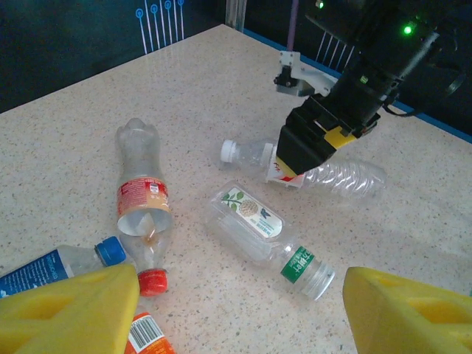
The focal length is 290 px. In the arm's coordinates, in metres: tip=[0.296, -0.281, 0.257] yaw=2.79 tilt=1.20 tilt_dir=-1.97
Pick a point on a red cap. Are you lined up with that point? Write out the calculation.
Red cap: pixel (153, 279)
Spot straight below the gripper: below the image
Offset right in the image ≈ -0.066 m
Offset up in the image ≈ 0.076 m
Image right, in the arm's axes = (cos(yaw), sin(yaw)) = (cos(2.79), sin(2.79)) = (-0.939, 0.344)
Image up, in the arm's axes = (-sin(yaw), cos(yaw)) = (-0.344, -0.939)
Move = offset right × image right + offset up × image up = -0.066 × (-0.939, 0.344) + 0.076 × (-0.344, -0.939) = (0.036, -0.094) m
New position = tip + move = (0.296, -0.281) + (0.036, -0.094) = (0.332, -0.375) m
Distance to move = √(0.036² + (-0.094)²) = 0.101 m
Lined up (within 0.02 m)? 0.101 ≥ 0.02, so no
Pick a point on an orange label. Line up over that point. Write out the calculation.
Orange label: pixel (141, 193)
Spot straight below the gripper: below the image
Offset right in the image ≈ -0.094 m
Offset up in the image ≈ 0.166 m
Image right, in the arm's axes = (cos(yaw), sin(yaw)) = (cos(2.79), sin(2.79)) = (-0.939, 0.344)
Image up, in the arm's axes = (-sin(yaw), cos(yaw)) = (-0.344, -0.939)
Move = offset right × image right + offset up × image up = -0.094 × (-0.939, 0.344) + 0.166 × (-0.344, -0.939) = (0.031, -0.188) m
New position = tip + move = (0.296, -0.281) + (0.031, -0.188) = (0.327, -0.469) m
Distance to move = √(0.031² + (-0.188)²) = 0.191 m
Lined up to begin with (within 0.02 m)? 0.191 ≥ 0.02, so no
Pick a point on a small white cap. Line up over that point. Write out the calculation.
Small white cap: pixel (228, 149)
Spot straight below the gripper: below the image
Offset right in the image ≈ 0.005 m
Offset up in the image ≈ 0.266 m
Image right, in the arm's axes = (cos(yaw), sin(yaw)) = (cos(2.79), sin(2.79)) = (-0.939, 0.344)
Image up, in the arm's axes = (-sin(yaw), cos(yaw)) = (-0.344, -0.939)
Move = offset right × image right + offset up × image up = 0.005 × (-0.939, 0.344) + 0.266 × (-0.344, -0.939) = (-0.096, -0.248) m
New position = tip + move = (0.296, -0.281) + (-0.096, -0.248) = (0.200, -0.529) m
Distance to move = √((-0.096)² + (-0.248)²) = 0.266 m
Lined up to begin with (within 0.02 m)? 0.266 ≥ 0.02, so no
